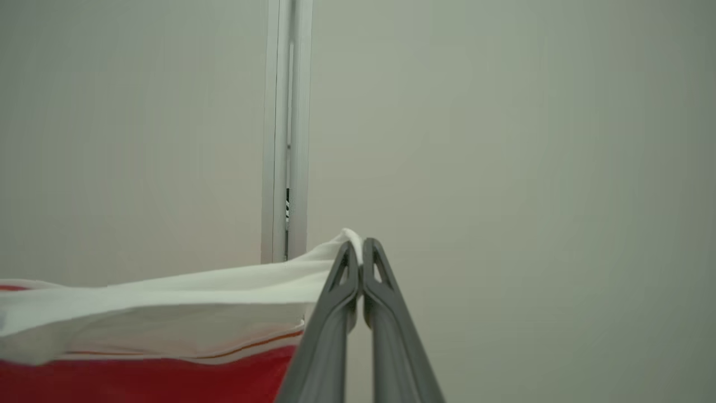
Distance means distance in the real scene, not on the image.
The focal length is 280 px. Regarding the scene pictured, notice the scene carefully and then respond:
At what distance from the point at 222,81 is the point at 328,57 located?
0.184 meters

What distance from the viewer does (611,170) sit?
430 millimetres

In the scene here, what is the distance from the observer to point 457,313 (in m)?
0.422

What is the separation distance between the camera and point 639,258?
0.413 metres

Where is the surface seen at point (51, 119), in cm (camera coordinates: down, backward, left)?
(-17.7, -45.7, 54.2)

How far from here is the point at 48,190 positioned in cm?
44.8

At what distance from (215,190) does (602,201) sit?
623 mm

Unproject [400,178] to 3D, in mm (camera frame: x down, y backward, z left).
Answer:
(-68, -445, -67)

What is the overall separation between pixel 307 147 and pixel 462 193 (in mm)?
261

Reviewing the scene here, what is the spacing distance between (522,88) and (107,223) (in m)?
0.722

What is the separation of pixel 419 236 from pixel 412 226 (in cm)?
1.8

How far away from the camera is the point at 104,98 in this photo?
18.16 inches

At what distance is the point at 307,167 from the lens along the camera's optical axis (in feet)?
1.480

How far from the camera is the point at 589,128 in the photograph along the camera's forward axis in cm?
43.8

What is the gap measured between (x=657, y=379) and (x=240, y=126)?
30.36 inches

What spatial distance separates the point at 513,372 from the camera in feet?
1.340

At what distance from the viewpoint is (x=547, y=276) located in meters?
0.420

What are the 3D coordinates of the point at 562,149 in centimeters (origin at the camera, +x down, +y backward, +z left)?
(-11.4, -43.8, -32.8)
